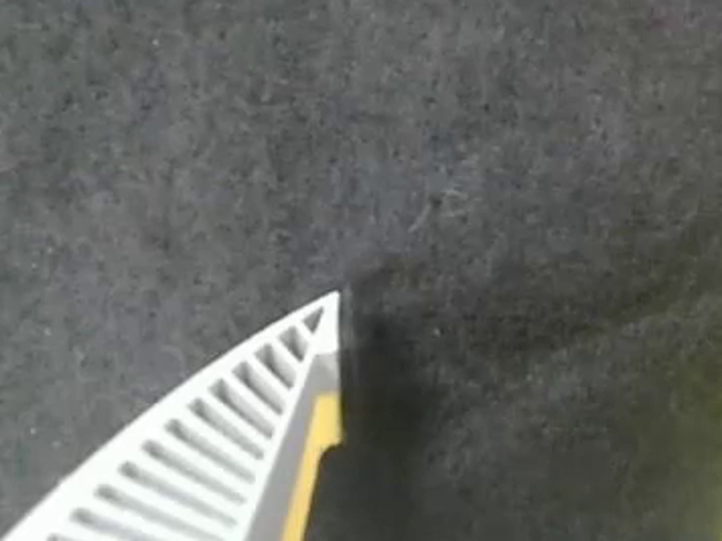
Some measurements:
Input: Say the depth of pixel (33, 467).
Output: roughly 0.134 m
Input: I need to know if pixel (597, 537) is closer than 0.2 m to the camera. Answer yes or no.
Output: yes
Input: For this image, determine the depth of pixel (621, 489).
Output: roughly 0.127 m
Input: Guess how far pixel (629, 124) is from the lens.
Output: roughly 0.122 m
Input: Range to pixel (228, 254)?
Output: roughly 0.128 m
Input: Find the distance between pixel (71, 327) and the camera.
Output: roughly 0.131 m
